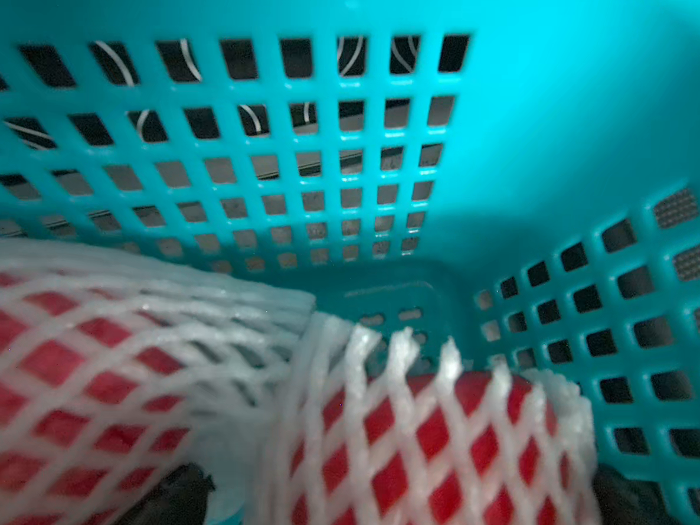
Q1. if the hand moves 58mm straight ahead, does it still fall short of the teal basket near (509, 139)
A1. No.

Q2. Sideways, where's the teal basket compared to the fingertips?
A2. Right 30mm.

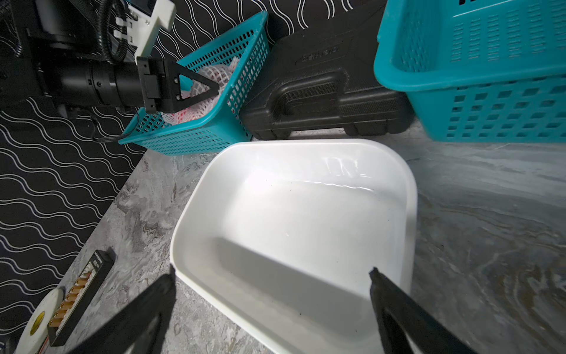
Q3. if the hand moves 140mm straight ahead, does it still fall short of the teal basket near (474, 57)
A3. Yes.

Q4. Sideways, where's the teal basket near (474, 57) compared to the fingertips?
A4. Right 226mm.

